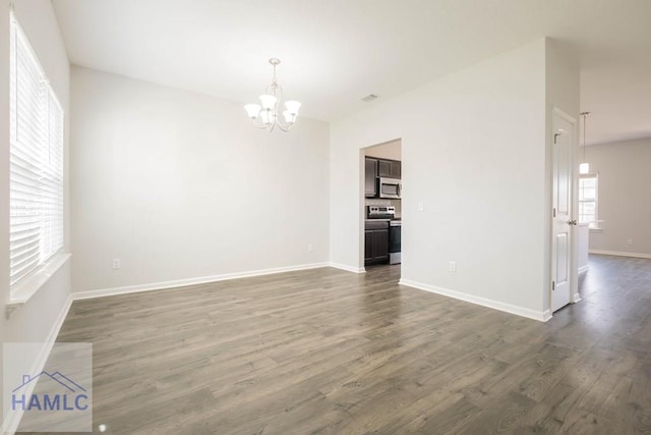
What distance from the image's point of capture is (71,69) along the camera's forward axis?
3.54 m

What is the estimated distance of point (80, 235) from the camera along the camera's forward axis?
361 cm

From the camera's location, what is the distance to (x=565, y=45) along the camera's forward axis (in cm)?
302

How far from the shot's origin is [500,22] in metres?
2.71

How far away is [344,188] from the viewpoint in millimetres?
5512

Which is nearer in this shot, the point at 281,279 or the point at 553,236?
the point at 553,236

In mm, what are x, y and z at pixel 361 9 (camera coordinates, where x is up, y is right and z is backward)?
(1725, 300, -2559)

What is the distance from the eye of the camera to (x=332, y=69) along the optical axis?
3.65 m

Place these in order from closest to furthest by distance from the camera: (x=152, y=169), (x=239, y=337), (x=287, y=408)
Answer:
(x=287, y=408) < (x=239, y=337) < (x=152, y=169)

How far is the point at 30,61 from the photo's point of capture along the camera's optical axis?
1979 millimetres

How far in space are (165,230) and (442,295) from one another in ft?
12.2

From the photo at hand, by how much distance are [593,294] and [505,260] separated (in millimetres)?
1673

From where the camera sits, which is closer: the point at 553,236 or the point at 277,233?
the point at 553,236

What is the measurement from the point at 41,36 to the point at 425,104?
3813 millimetres

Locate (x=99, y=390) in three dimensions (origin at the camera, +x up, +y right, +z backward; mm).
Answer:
(-1005, -1315, -1788)

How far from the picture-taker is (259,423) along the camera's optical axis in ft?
5.03

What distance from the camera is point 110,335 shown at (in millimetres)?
2580

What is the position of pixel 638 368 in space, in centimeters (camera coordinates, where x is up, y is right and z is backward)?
(-102, 211, -208)

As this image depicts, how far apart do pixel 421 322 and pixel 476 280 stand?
104cm

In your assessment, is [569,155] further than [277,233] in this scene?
No

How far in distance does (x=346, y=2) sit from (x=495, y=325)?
10.1 feet

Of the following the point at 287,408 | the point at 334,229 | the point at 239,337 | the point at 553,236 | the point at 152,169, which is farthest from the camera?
the point at 334,229

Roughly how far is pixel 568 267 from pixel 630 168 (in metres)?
5.80
